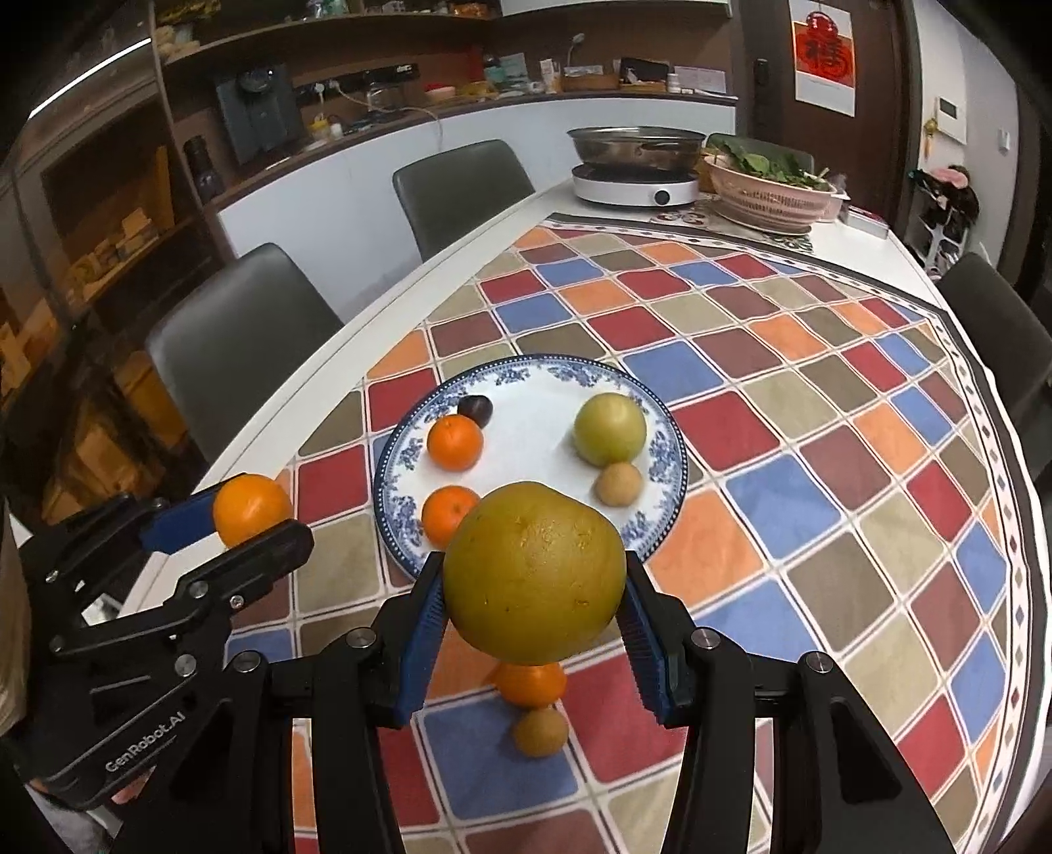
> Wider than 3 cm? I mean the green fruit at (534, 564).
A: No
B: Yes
B
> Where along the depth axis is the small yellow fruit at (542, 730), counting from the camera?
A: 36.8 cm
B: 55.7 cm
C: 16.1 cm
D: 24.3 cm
C
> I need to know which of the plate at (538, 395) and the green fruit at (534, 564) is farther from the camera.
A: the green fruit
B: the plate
B
